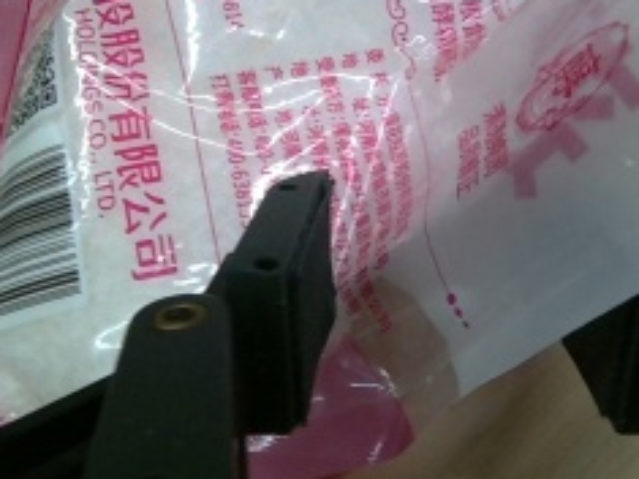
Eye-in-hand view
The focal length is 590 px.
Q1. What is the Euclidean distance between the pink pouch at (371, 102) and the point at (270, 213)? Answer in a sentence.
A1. I get 3.1 cm.

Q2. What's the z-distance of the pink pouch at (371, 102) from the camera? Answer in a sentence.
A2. I'd estimate 10.3 cm.

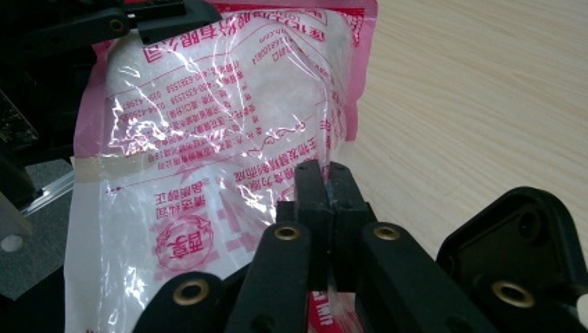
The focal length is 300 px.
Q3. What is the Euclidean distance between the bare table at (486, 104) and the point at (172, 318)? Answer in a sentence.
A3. I get 33.4 cm.

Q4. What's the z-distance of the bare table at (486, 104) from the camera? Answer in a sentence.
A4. I'd estimate 29.5 cm.

